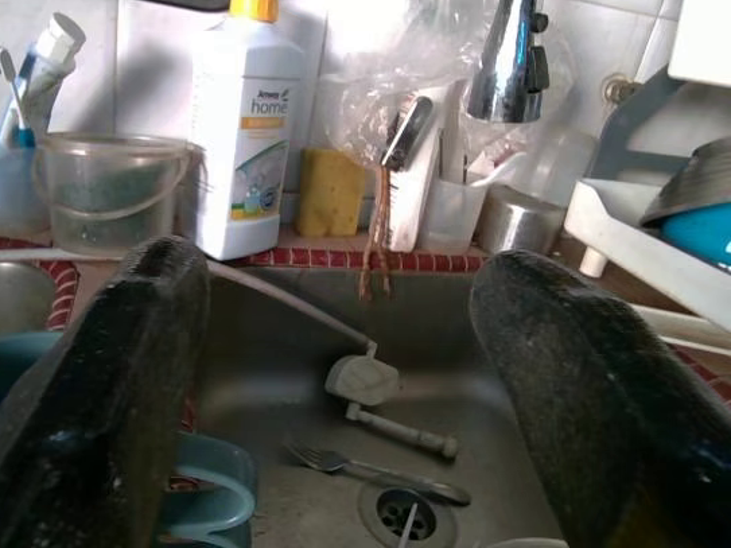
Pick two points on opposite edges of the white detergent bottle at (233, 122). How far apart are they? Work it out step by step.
Real size ≈ 8.6 cm
Edge pixels: (192, 120), (290, 127)
Size in the image = sqrt((290 - 192)^2 + (127 - 120)^2) = 98 px
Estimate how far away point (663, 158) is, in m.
0.618
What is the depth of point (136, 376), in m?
0.061
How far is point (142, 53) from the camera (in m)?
0.503
